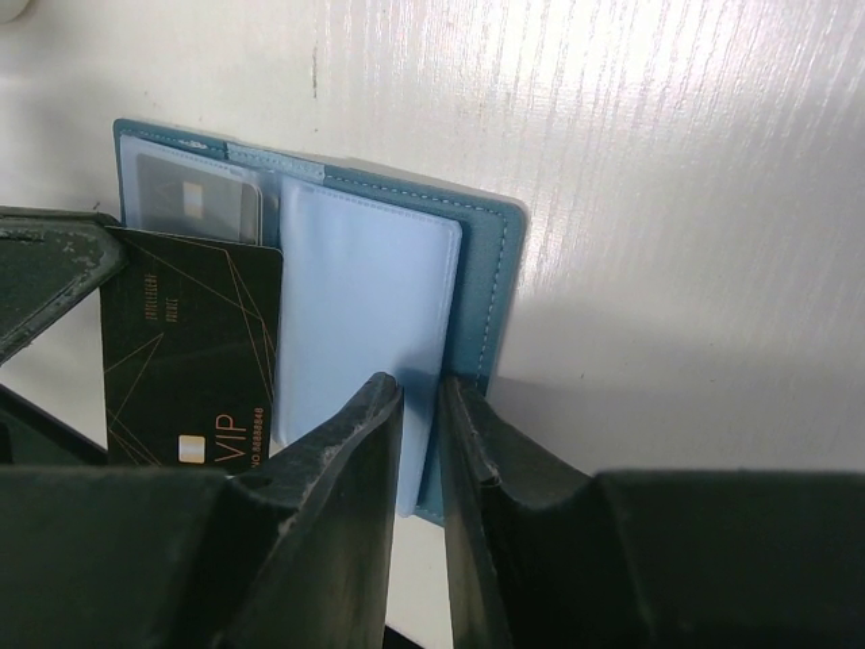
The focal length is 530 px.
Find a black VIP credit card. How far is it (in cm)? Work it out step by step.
Position in the image: (191, 311)
Edges: (103, 345), (275, 356)
Size in pixels = √((275 − 103)² + (356 − 345)²) = 172 px
Actual size ≈ 5.4 cm
Depth = focal length × actual size / size in pixels = 530 × 5.4 / 172 = 16.6 cm
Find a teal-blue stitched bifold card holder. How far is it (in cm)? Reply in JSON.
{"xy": [400, 269], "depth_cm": 14.9}
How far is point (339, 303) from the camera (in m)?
0.163
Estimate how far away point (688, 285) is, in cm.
11.9
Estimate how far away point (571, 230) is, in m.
0.129
